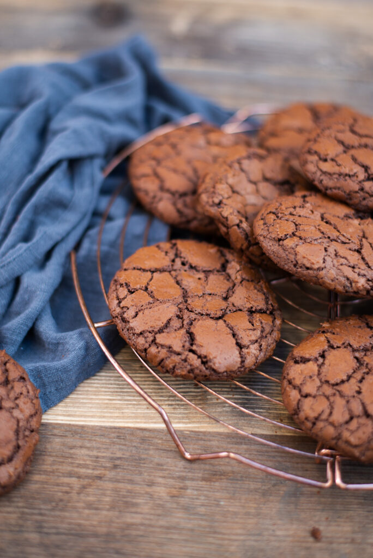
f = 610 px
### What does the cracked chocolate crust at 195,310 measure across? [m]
0.083m.

